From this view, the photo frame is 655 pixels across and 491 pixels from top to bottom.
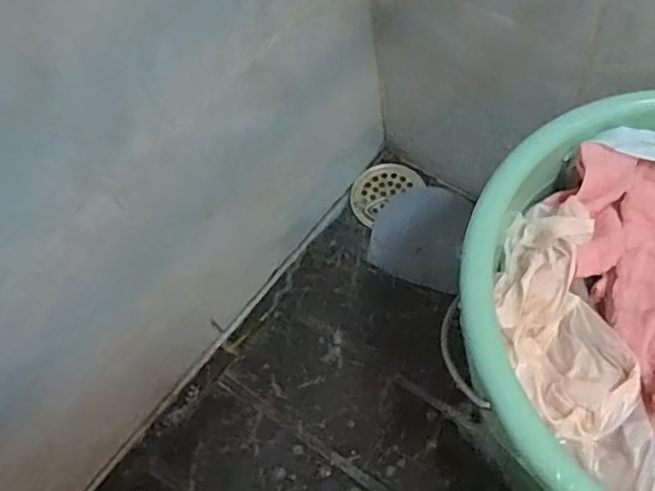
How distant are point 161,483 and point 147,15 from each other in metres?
0.427

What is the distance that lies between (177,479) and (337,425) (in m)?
0.157

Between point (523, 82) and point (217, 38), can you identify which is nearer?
point (217, 38)

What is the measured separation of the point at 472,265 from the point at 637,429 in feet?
0.460

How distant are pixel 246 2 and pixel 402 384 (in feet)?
1.298

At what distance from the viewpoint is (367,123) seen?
73.9 cm

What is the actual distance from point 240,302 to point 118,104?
310 mm

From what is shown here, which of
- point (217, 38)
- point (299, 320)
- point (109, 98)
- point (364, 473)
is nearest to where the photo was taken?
point (109, 98)

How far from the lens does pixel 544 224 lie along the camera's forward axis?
0.401m

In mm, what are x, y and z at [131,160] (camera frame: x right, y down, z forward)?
(-141, -63, 486)

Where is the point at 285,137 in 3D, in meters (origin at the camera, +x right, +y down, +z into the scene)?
(-0.038, -0.105, 0.615)

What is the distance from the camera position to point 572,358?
37.8 cm

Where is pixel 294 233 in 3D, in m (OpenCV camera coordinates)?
(-0.035, -0.015, 0.736)

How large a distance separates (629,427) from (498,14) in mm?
359

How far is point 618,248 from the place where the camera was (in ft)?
1.302

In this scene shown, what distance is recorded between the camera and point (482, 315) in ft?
1.170

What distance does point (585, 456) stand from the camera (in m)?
0.350

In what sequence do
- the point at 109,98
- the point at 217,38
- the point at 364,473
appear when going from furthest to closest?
the point at 364,473 → the point at 217,38 → the point at 109,98

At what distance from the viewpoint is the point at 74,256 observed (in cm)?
48.9

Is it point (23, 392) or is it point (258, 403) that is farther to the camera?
point (258, 403)

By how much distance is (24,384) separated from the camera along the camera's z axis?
20.22 inches

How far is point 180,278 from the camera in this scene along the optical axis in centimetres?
59.9
